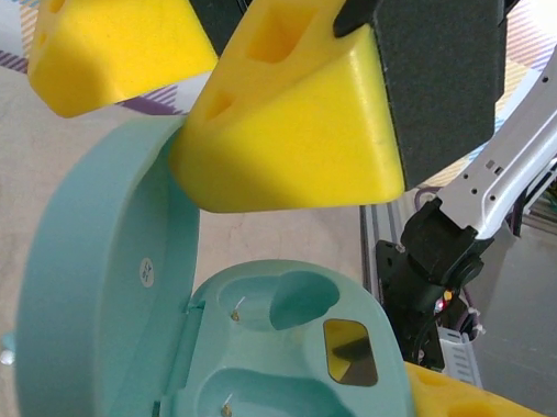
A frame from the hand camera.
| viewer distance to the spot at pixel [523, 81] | 27.1 in |
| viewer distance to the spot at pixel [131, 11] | 5.2 in |
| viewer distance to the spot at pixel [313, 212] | 25.2 in |
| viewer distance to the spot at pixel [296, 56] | 2.5 in |
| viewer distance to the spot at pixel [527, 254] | 28.7 in |
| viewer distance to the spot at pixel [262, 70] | 2.6 in |
